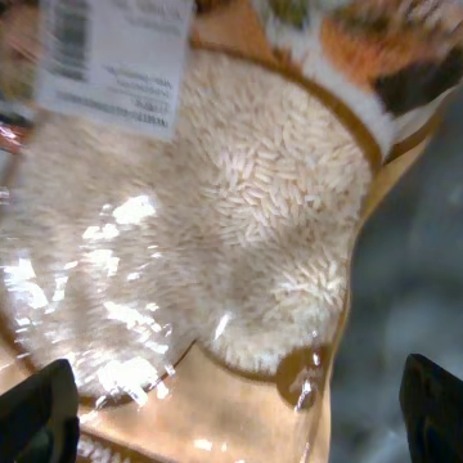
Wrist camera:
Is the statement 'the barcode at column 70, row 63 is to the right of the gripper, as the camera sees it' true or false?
false
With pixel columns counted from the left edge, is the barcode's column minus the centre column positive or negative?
negative
